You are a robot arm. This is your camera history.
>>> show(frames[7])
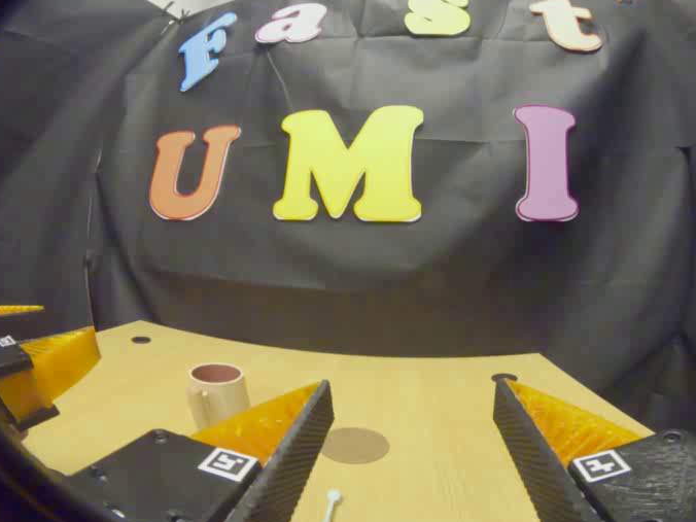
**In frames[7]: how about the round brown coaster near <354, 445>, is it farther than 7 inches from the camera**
Yes

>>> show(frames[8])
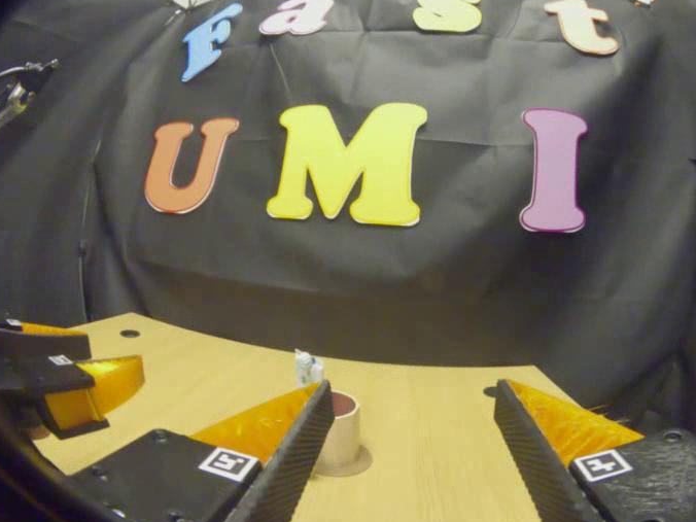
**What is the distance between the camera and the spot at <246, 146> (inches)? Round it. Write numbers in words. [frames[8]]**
Thirty-one inches

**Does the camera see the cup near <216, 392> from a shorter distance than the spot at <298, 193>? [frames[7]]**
Yes

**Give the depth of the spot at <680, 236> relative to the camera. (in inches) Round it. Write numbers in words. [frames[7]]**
Nineteen inches

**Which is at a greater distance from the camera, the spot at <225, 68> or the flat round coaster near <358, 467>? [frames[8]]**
The spot at <225, 68>

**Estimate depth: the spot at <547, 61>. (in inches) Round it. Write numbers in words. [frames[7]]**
Twenty-four inches

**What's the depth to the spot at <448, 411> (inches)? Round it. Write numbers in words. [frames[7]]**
Nineteen inches

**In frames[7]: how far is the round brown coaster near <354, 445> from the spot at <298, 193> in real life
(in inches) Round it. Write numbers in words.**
Twenty-four inches

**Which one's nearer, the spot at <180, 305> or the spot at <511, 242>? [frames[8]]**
The spot at <511, 242>

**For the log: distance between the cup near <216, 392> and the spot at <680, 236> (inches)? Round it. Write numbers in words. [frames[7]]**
Thirty-nine inches

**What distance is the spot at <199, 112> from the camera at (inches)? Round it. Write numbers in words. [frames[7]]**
Thirty-four inches

